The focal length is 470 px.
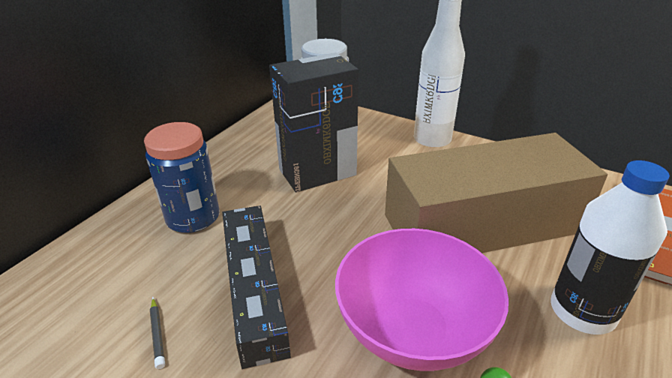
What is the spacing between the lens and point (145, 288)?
20.03 inches

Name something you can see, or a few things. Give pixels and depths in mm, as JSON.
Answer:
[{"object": "jar", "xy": [182, 176], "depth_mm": 525}, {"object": "box", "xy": [254, 289], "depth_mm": 455}, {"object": "pen", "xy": [157, 336], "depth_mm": 449}]

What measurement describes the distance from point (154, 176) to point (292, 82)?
189mm

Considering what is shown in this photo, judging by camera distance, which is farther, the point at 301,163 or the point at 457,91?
the point at 457,91

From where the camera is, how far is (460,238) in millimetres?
521

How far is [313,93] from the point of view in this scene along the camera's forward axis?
570 mm

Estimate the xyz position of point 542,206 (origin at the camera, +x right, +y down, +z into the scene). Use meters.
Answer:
(0.229, 0.020, 0.525)

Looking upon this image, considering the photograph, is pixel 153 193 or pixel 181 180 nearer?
pixel 181 180

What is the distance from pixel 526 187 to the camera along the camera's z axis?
1.648 feet

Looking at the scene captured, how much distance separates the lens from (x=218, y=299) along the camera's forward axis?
1.625 ft

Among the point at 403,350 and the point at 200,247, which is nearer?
the point at 403,350

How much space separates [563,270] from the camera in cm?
46.0

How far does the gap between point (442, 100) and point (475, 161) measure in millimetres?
174

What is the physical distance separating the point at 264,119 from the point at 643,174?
1.895ft

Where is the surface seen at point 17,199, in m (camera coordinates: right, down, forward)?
(-0.354, 0.012, 0.527)

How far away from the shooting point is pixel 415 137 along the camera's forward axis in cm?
74.8

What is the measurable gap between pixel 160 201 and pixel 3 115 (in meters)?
0.177

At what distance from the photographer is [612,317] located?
44.2cm
